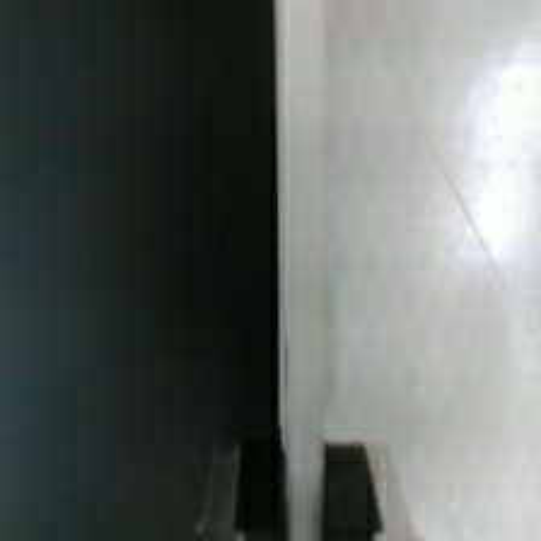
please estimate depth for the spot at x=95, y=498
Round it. 12 centimeters.
